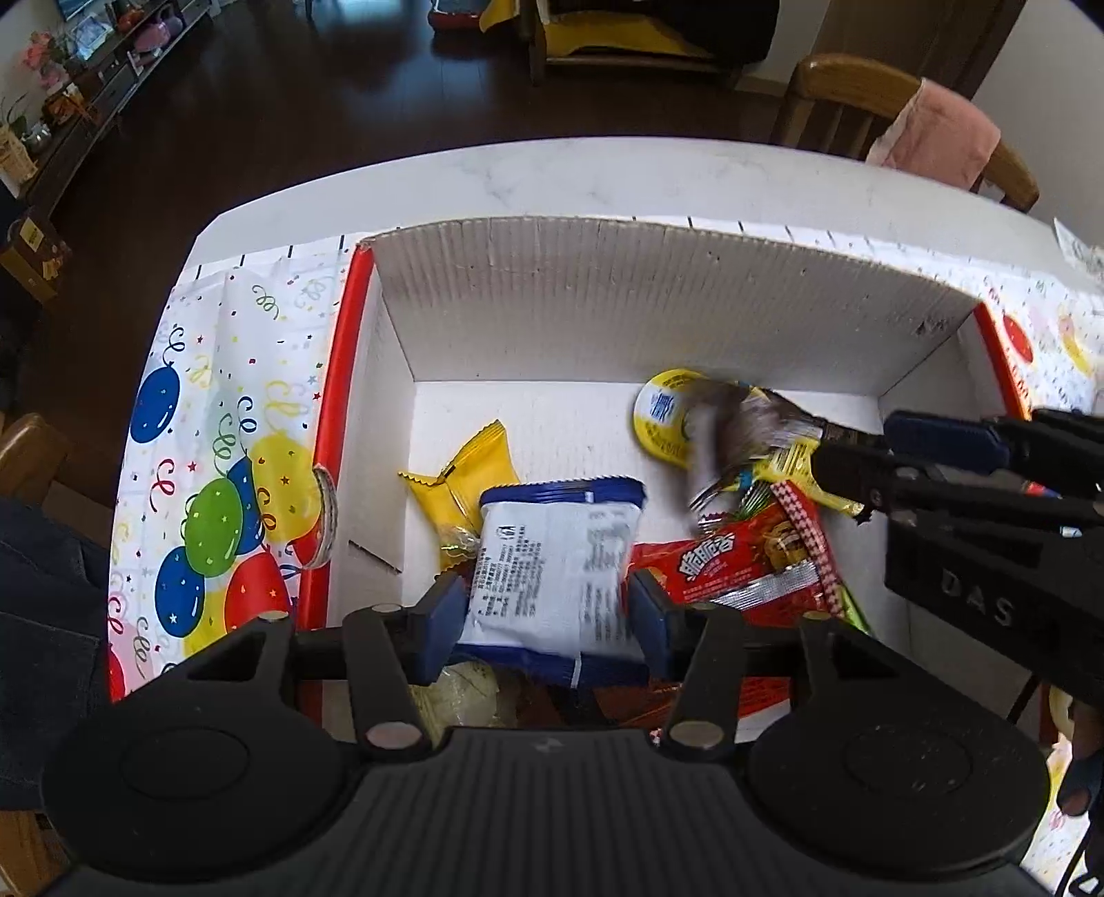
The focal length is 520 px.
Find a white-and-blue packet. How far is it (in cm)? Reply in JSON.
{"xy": [553, 566], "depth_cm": 15.5}
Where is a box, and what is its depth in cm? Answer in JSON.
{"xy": [663, 290], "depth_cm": 20.1}
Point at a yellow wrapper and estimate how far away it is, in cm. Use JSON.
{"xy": [463, 477], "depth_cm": 22.4}
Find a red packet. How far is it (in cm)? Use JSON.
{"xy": [739, 559], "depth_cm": 19.1}
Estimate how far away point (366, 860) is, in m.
0.038
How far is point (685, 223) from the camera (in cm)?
31.3
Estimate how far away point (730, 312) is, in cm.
21.0
